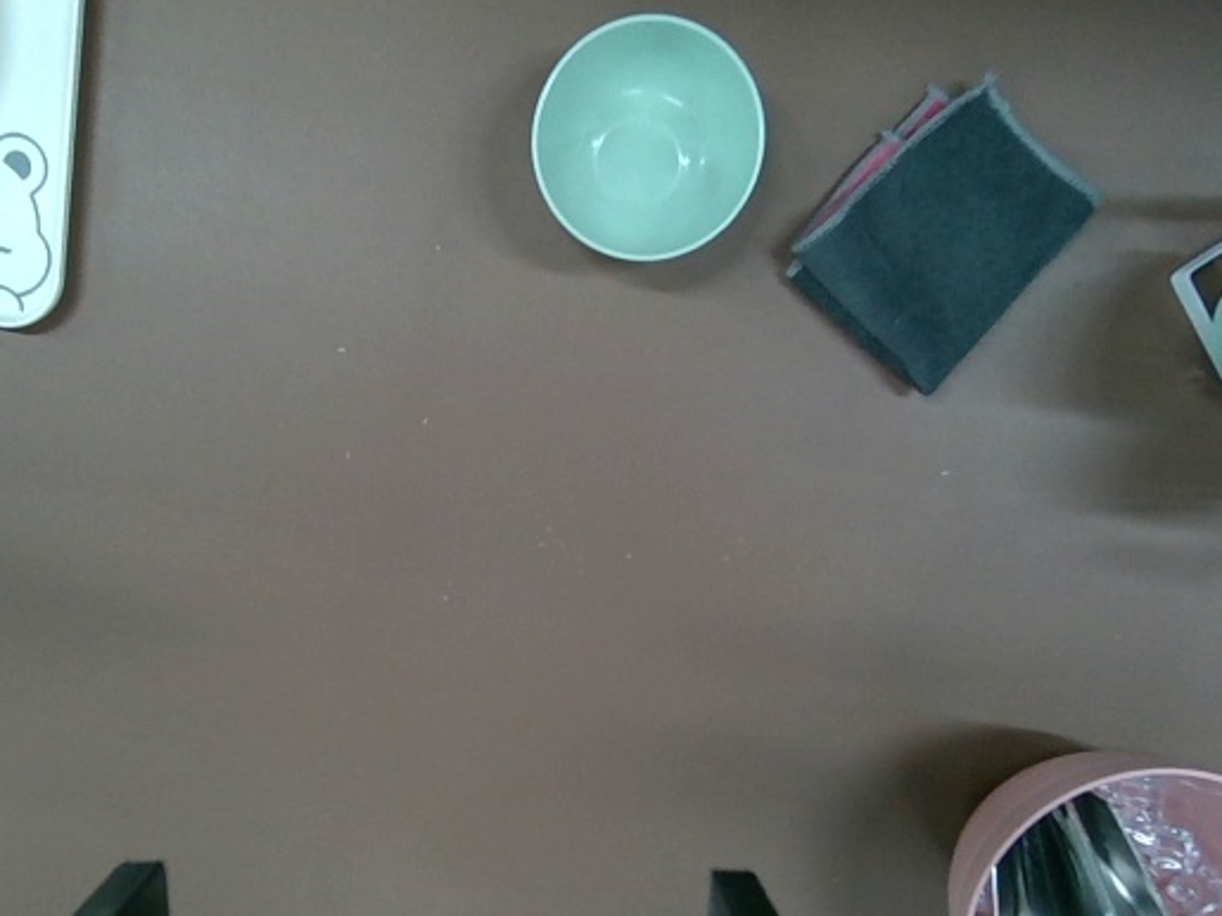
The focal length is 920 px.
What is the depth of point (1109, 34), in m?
0.502
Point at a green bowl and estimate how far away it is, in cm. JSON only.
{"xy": [651, 115], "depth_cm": 51.0}
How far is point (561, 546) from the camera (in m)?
0.572
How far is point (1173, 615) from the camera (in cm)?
56.6
